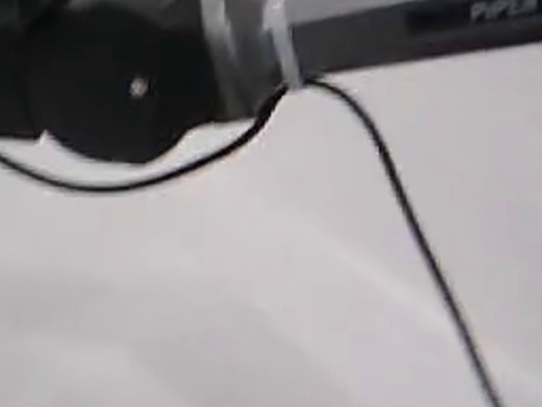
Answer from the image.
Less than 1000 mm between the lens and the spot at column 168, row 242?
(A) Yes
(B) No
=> A
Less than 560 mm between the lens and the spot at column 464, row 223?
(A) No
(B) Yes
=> A
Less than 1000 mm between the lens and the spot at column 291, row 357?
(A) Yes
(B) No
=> A
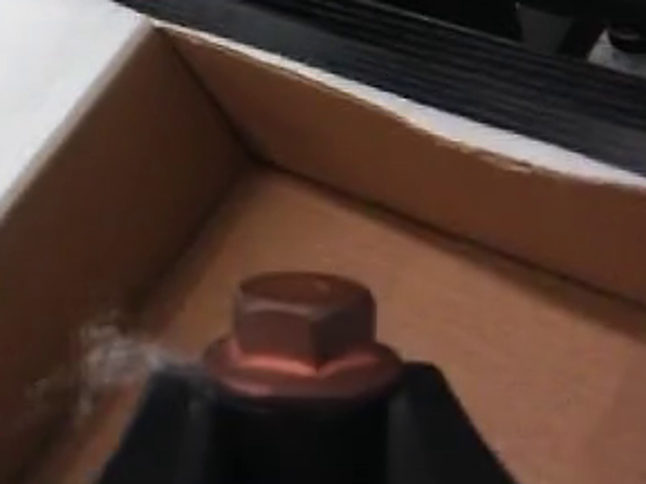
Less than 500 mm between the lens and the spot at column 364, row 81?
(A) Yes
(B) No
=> A
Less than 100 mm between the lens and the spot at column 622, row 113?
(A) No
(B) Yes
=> A
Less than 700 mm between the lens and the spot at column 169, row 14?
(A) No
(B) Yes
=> B
